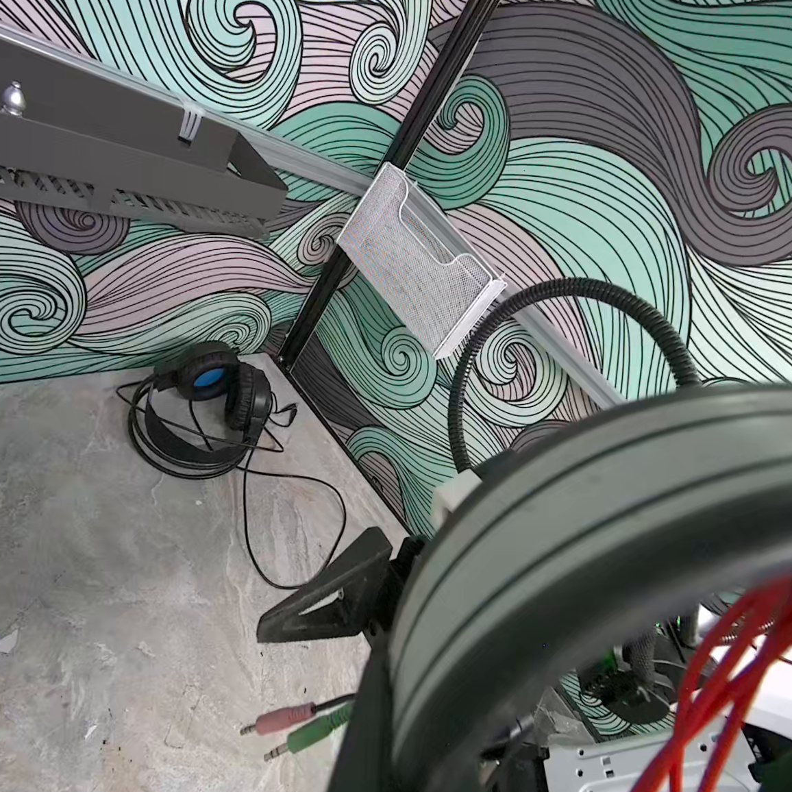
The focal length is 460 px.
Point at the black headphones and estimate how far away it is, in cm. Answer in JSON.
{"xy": [207, 372], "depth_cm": 74.0}
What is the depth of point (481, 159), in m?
0.752
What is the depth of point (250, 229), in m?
0.541
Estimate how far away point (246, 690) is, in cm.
53.3
